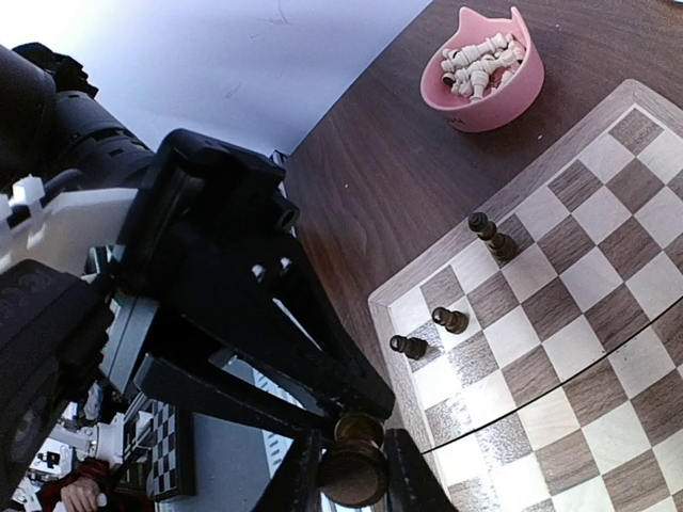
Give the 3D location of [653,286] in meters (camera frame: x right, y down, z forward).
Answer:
(0.168, 0.018, 0.148)

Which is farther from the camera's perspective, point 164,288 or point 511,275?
point 511,275

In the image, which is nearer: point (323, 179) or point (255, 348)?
point (255, 348)

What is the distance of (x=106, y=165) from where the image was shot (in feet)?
0.359

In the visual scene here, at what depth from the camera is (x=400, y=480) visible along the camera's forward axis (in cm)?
6.9

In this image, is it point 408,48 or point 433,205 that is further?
point 408,48

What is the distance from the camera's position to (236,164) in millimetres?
108

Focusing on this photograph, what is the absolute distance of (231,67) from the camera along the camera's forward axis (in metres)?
0.546

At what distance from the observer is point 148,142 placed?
0.596 m

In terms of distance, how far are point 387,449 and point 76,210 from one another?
0.323 ft

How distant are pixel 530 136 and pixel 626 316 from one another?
179mm

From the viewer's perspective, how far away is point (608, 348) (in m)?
0.157

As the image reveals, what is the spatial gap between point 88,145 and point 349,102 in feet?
1.561

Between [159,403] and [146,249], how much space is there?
0.638 metres

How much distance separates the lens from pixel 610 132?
0.194 meters

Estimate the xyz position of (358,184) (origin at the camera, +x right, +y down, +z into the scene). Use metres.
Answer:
(0.014, -0.083, 0.432)

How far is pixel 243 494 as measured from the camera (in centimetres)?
36.0

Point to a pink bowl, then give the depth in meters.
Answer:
(470, 107), 0.285 meters
